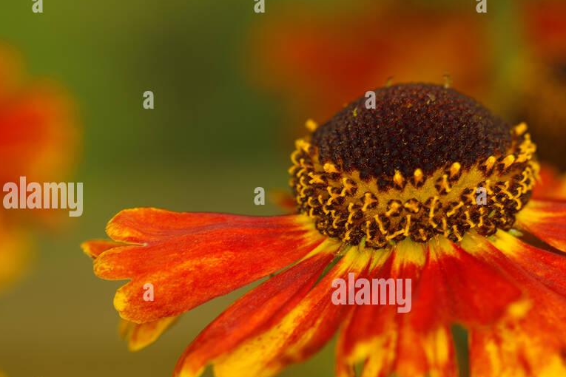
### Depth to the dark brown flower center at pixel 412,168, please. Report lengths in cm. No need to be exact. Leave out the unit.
12

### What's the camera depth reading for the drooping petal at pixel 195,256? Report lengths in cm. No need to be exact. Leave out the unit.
13

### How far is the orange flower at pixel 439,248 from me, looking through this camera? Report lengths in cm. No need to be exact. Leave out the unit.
13

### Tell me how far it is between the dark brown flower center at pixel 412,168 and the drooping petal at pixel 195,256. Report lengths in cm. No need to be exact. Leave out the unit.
2

